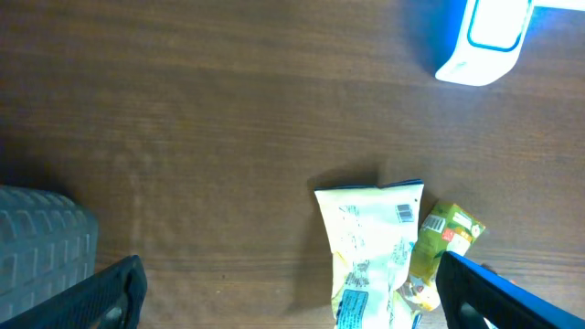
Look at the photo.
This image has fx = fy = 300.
### What is the remaining forward travel for the fingers to reach the grey ribbed block?
It's 145 millimetres.

### Does the grey ribbed block lie left or right of the jaws?
Going by the photo, left.

